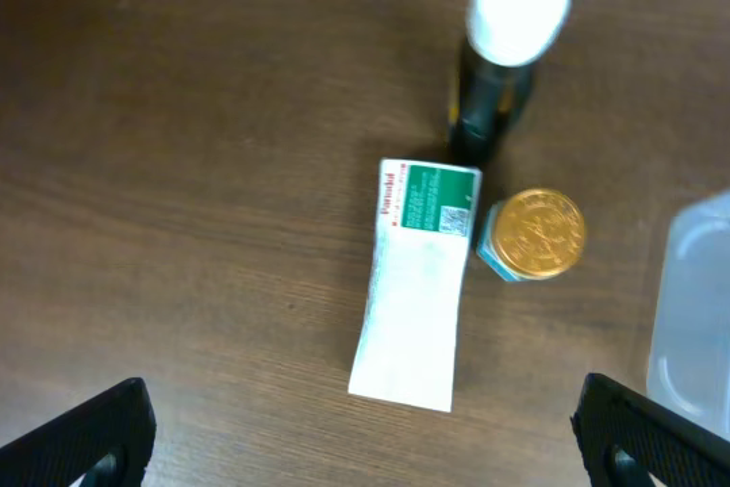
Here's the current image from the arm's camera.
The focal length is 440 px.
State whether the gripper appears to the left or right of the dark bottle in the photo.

left

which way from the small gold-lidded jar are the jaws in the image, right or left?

left

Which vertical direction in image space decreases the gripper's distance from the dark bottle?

up

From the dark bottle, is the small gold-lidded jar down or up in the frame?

down

